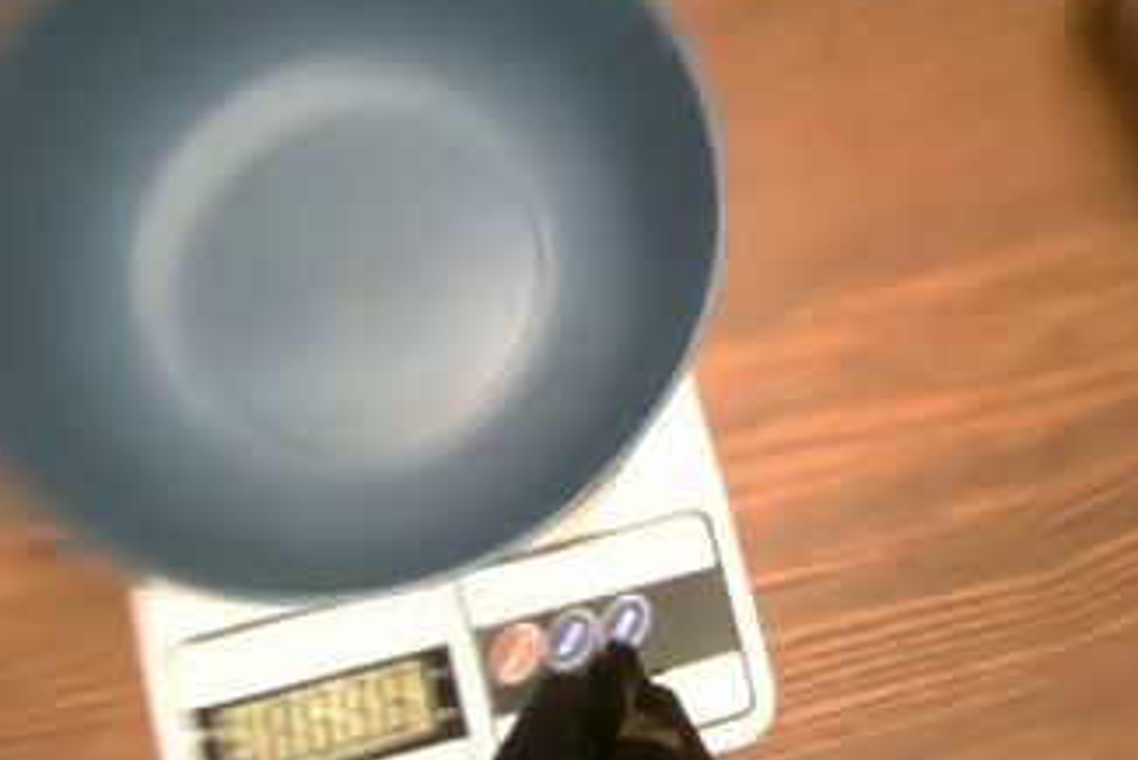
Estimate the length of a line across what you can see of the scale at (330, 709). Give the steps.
True size ≈ 15.5 cm
Edges: (156, 721), (739, 556)
Size in pixels = √((739 - 156)² + (721 - 556)²) = 606 px
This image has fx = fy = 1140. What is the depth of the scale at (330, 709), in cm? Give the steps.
Distance = focal length · true size / size in pixels = 1140 · 15.5 / 606 = 29.2 cm
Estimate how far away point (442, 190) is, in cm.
30.9
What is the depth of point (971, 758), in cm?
31.5
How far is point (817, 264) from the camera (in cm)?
34.9
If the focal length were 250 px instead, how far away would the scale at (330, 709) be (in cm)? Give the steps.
Distance = focal length · true size / size in pixels = 250 · 15.5 / 606 = 6.4 cm
